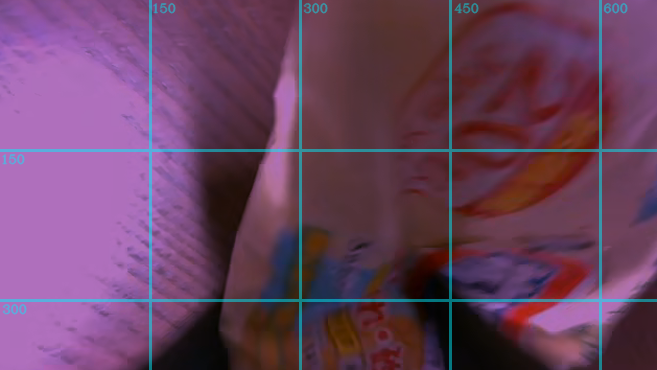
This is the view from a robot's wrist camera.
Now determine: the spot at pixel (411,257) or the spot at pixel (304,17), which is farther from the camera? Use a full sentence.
In this photo, of the spot at pixel (411,257) and the spot at pixel (304,17), the more distant one is the spot at pixel (411,257).
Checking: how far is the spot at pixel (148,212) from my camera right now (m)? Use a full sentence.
Relative to the camera, the spot at pixel (148,212) sits at a depth of 0.083 metres.
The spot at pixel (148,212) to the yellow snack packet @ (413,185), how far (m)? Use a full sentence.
Measured in 3D, the distance from the spot at pixel (148,212) to the yellow snack packet @ (413,185) is 0.070 metres.
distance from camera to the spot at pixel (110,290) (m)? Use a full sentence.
Relative to the camera, the spot at pixel (110,290) sits at a depth of 0.087 metres.
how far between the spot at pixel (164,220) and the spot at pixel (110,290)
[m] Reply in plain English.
Straight-line distance, the spot at pixel (164,220) to the spot at pixel (110,290): 0.025 metres.
